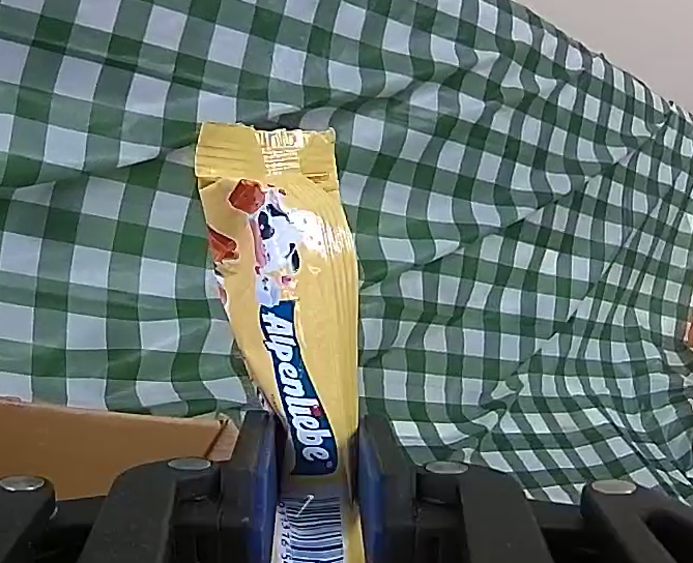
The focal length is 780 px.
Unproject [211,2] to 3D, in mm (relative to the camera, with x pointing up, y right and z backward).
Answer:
(232, -111, -606)

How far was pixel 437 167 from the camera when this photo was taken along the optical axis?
2.638 feet

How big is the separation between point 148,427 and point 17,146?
25.4cm

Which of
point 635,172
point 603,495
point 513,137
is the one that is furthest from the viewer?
point 635,172

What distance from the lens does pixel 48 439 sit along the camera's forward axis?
15.29 inches

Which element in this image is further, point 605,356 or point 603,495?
point 605,356

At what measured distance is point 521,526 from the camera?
88 millimetres

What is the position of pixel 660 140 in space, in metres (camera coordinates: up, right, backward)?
(0.208, 0.474, -1.082)

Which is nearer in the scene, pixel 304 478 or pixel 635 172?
pixel 304 478

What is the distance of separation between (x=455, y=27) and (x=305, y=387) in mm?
701

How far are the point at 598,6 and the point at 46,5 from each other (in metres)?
0.753

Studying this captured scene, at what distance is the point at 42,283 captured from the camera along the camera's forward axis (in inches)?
23.15

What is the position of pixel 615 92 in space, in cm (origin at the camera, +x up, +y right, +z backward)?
(25.4, 36.9, -98.5)

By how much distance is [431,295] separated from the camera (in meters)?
0.836

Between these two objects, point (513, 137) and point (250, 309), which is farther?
point (513, 137)

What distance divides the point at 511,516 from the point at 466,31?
757mm

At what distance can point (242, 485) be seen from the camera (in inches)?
4.17

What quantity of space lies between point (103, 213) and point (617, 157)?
710mm

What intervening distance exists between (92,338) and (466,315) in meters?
0.448

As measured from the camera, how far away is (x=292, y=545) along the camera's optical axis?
0.474ft

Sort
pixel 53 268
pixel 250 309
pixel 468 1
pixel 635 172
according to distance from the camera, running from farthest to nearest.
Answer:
pixel 635 172 > pixel 468 1 > pixel 53 268 > pixel 250 309

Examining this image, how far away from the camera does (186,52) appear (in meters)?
0.605

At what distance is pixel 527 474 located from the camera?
0.831 m
